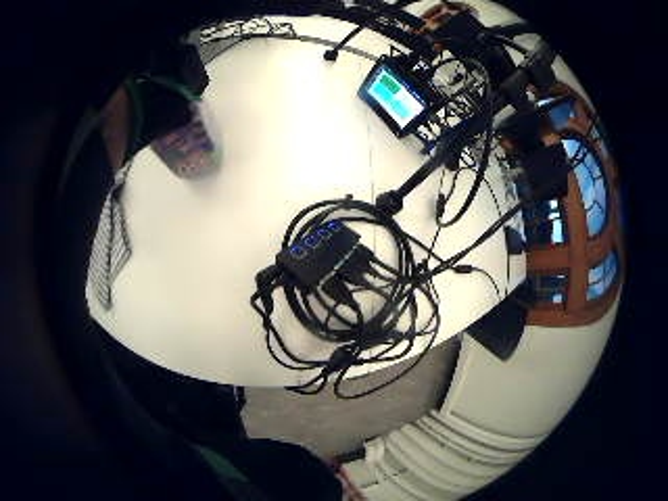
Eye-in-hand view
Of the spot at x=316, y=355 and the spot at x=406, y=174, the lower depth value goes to the spot at x=316, y=355.
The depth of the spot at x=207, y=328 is five inches.
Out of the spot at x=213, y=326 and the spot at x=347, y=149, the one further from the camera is the spot at x=347, y=149.
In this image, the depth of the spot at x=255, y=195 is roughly six inches.
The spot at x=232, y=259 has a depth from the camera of six inches.
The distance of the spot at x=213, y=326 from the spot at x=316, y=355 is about five inches.
